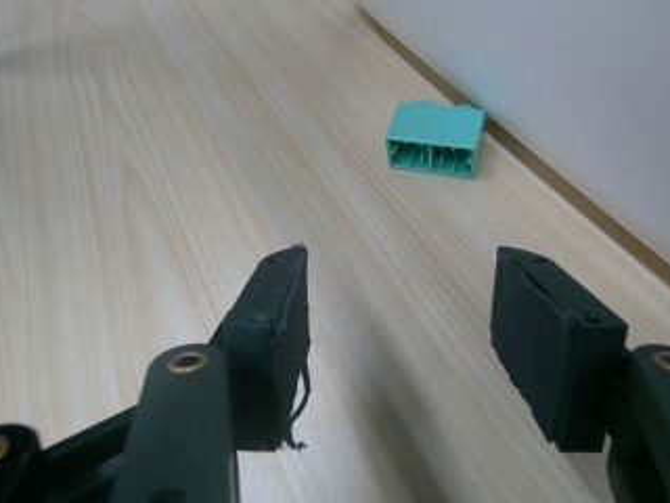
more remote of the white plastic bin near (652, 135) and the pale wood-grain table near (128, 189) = The pale wood-grain table
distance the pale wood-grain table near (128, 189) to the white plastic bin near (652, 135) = 18.1 cm
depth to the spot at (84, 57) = 25.5 cm
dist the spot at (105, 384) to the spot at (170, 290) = 3.5 cm
